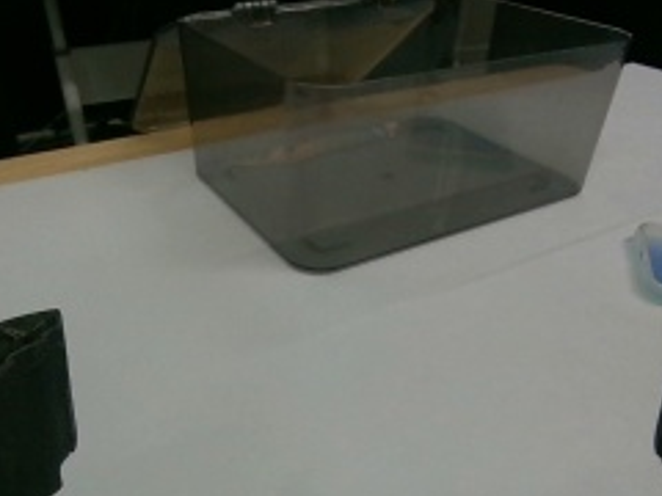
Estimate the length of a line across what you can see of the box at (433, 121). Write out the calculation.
Physical span ≈ 25.8 cm
Endpoints: (194, 146), (608, 104)
Span in the image = √((608 − 194)² + (146 − 104)²) = 416 px
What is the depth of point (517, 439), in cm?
23.3
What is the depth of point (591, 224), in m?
0.371
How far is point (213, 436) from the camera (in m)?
0.231
